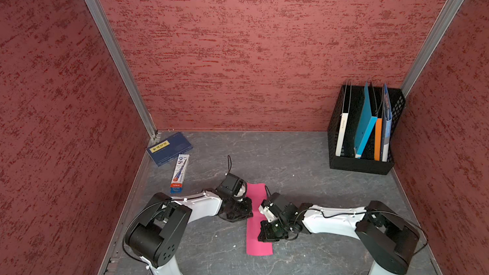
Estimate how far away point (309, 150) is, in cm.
115.8
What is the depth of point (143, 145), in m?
1.19
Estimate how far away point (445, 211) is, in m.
0.84
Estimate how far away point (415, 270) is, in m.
0.82
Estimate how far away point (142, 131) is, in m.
1.19
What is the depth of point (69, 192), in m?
0.72
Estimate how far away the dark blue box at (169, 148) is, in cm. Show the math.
Actual size ≈ 19.1 cm
Endpoints: (151, 158), (187, 139)
Apparent size = sqrt((187 - 151)^2 + (158 - 139)^2) = 41 px
Focal length ≈ 240 px
Distance from the camera = focal length * actual size / apparent size = 240 * 19.1 / 41 = 111.8 cm
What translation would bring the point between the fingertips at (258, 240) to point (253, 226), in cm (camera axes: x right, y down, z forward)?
-2.1, -4.6, 1.6
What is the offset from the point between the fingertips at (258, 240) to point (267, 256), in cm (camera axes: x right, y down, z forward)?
3.0, 4.7, -3.0
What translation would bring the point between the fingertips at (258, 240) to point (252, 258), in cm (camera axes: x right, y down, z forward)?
-2.2, 5.6, -3.0
